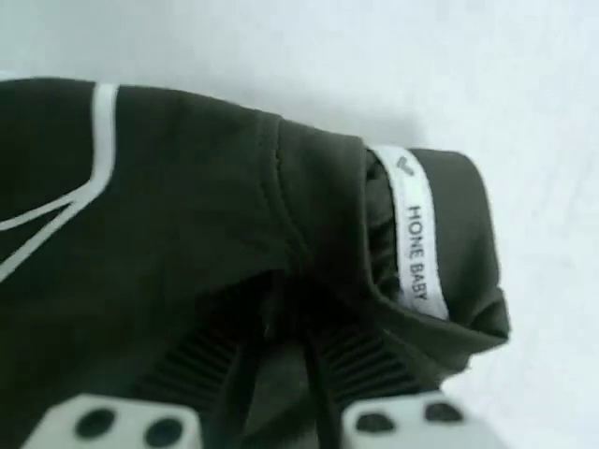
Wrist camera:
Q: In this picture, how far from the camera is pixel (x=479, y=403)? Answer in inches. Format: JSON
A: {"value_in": 5.6}
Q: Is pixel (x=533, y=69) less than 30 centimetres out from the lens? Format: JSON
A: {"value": true}
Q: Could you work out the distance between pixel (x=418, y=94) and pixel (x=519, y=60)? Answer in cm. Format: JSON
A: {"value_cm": 3.1}
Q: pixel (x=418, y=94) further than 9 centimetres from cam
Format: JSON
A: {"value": true}
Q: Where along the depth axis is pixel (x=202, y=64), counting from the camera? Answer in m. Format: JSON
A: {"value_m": 0.120}
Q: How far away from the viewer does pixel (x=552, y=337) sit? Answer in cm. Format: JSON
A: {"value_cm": 14.0}
